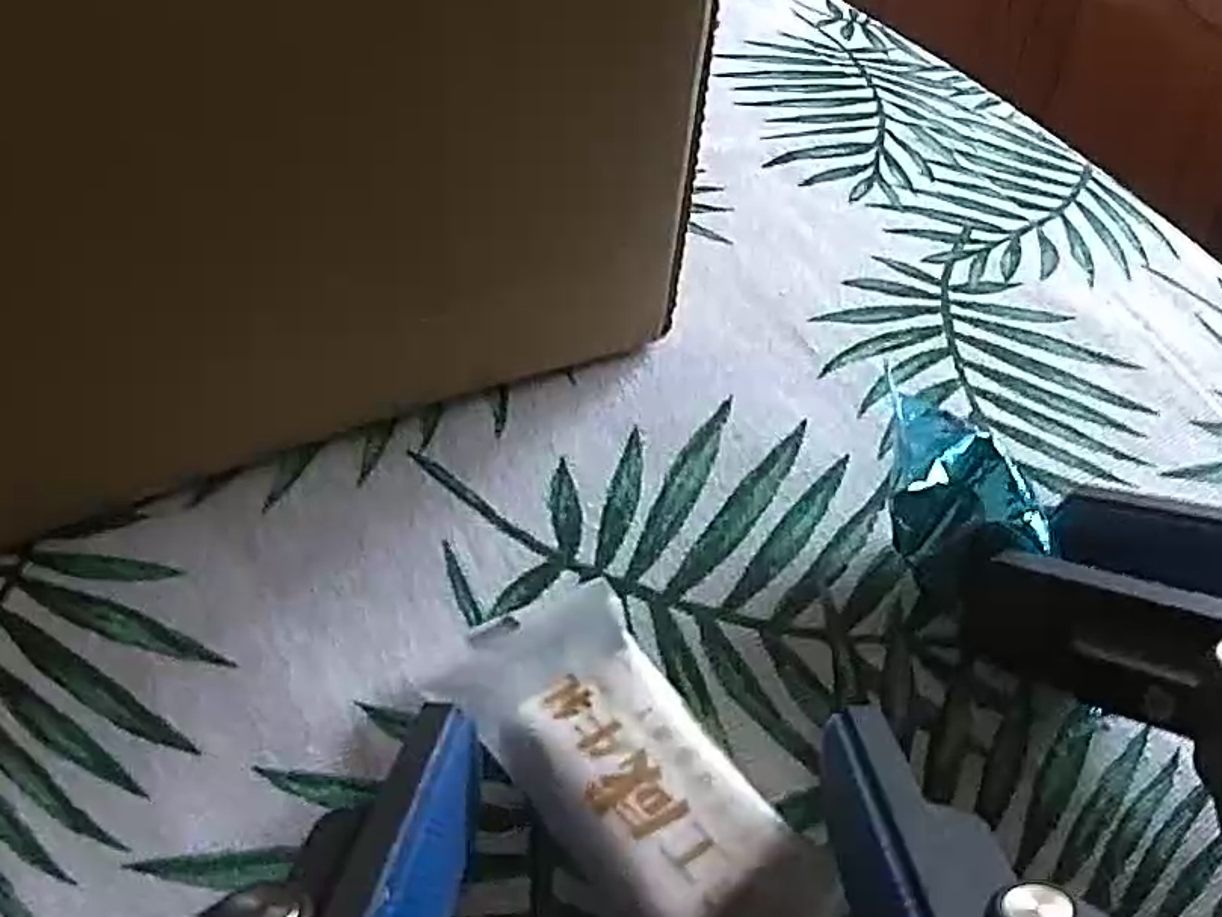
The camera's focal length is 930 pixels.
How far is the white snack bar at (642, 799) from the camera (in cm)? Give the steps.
Actual size ≈ 2.3 cm
Edge pixels: (568, 852), (718, 745)
Size in the image = sqrt((718 - 568)^2 + (852 - 745)^2) = 184 px
Distance = focal length * actual size / size in the image = 930 * 2.3 / 184 = 11.6 cm
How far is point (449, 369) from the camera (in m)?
0.163
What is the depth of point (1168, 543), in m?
0.131
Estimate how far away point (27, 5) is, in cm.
7.9
